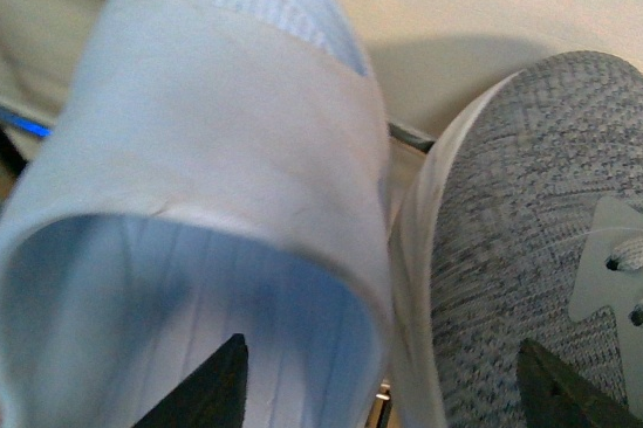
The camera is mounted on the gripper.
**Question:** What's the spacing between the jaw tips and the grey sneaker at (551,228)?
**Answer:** The gap is 5.6 centimeters.

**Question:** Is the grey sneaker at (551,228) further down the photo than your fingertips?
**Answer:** No.

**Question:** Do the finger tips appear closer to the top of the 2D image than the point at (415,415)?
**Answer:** Yes.

